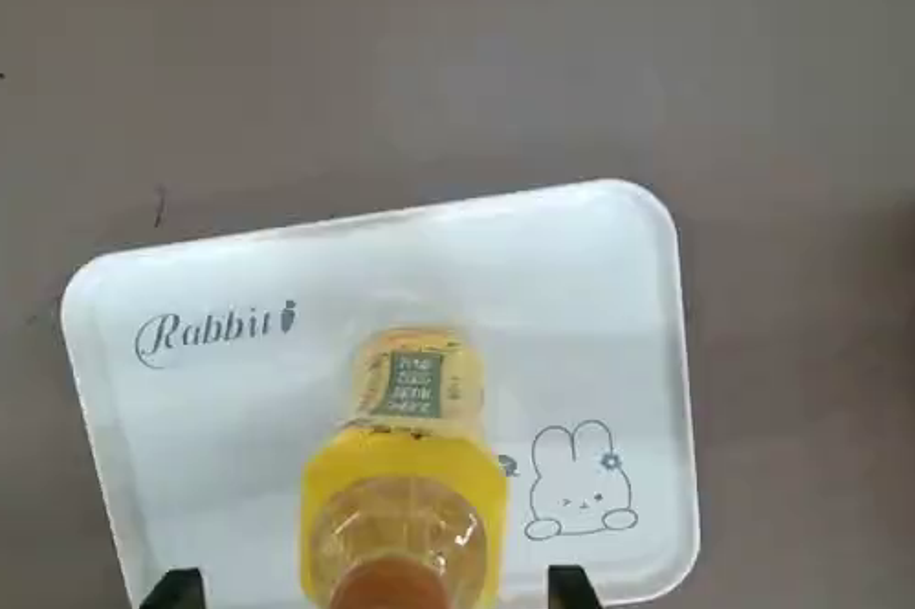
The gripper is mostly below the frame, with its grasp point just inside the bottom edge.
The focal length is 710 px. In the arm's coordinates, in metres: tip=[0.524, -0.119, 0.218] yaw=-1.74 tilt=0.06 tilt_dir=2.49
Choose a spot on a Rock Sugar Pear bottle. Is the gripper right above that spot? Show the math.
Rock Sugar Pear bottle: pixel (395, 516)
Spot straight below the gripper: (382, 574)
Gap right in the image ≈ 0.001 m
Gap up in the image ≈ 0.003 m
Image right, in the arm's axes = (cos(yaw), sin(yaw)) = (cos(-1.74), sin(-1.74)) = (-0.168, -0.986)
Image up, in the arm's axes = (-sin(yaw), cos(yaw)) = (0.986, -0.168)
Move = gap right × image right + gap up × image up = 0.001 × (-0.168, -0.986) + 0.003 × (0.986, -0.168) = (0.003, -0.001) m
Goal = tip + move = (0.524, -0.119) + (0.003, -0.001) = (0.527, -0.120) m
Distance to move = √(0.003² + (-0.001)²) = 0.003 m
Lined up (within 0.02 m)? 0.003 < 0.02, so yes
